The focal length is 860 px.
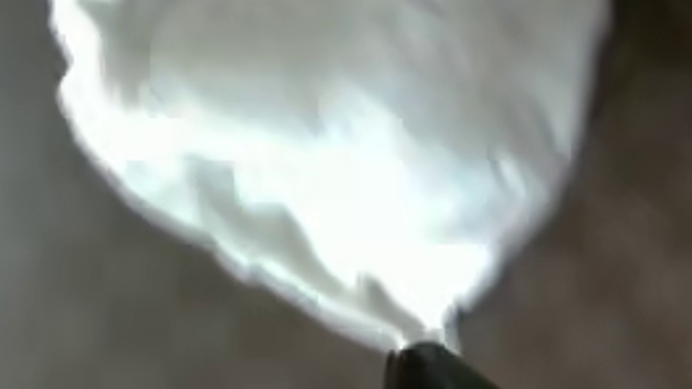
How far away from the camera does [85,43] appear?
0.381ft

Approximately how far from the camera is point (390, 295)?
0.464ft

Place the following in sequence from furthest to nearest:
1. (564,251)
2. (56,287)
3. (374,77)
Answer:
1. (564,251)
2. (56,287)
3. (374,77)

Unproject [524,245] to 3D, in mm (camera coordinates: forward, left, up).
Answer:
(169, -31, -9)

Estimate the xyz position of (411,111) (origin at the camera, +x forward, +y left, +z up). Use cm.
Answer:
(12.3, -0.9, 1.2)

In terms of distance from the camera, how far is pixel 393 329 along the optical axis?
146 mm

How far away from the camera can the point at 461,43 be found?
0.123m

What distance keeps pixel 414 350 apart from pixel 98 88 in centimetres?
5.6

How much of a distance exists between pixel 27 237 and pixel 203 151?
4.3 cm

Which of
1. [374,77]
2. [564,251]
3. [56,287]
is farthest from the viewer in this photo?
[564,251]

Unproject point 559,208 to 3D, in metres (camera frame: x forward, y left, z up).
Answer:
(0.167, -0.037, -0.002)

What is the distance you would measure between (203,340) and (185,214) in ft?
0.135

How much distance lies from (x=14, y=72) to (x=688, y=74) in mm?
114

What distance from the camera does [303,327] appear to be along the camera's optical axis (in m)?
0.167

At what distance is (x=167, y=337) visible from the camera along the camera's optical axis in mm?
161

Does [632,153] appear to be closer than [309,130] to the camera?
No

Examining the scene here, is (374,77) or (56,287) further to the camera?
(56,287)

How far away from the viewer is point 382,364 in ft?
0.574

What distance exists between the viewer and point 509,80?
0.415 feet

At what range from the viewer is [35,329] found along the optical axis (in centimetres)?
15.4

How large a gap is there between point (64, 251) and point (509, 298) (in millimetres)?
84

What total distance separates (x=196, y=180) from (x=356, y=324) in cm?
3.7

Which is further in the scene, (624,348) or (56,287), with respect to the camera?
(624,348)
